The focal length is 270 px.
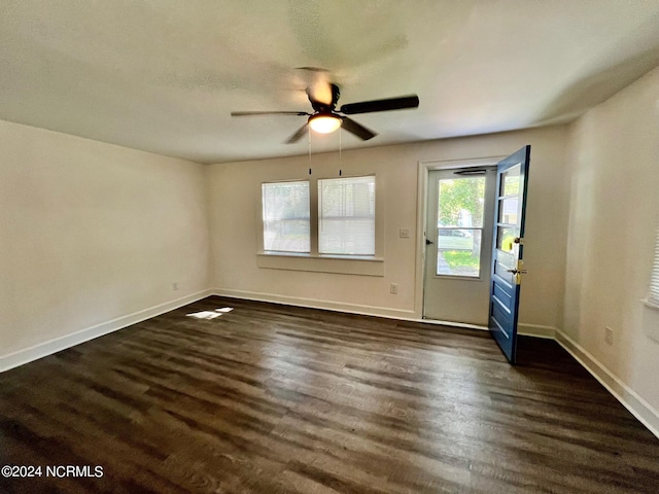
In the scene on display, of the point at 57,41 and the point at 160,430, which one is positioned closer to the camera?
the point at 57,41

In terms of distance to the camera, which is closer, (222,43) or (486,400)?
(222,43)

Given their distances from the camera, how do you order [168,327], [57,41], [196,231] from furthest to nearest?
[196,231], [168,327], [57,41]

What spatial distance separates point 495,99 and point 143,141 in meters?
3.75

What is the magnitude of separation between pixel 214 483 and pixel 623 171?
349 cm

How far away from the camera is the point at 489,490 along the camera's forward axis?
54.6 inches

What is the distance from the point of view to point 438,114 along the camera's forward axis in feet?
8.21

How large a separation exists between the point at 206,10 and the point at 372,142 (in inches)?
97.4

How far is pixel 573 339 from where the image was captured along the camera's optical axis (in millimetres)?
2719

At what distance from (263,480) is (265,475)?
0.02 metres

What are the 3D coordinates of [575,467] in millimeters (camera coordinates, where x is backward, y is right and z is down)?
(-1503, 1369, 1231)

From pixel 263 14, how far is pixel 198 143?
2.48 metres

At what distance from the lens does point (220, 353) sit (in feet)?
9.36

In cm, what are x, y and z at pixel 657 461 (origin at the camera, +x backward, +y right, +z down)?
(-154, 187, 122)

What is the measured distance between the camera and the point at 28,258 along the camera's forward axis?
2.71 m

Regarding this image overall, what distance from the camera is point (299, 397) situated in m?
2.13

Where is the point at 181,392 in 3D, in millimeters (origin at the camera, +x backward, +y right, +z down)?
(-2227, -1220, 1203)

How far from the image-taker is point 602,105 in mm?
2309

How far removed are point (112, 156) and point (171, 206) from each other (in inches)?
38.3

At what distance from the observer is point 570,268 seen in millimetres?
2787

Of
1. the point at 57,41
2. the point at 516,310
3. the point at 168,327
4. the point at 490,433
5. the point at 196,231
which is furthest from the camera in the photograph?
the point at 196,231

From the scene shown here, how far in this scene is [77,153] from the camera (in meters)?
3.06

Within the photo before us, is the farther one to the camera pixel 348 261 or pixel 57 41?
pixel 348 261
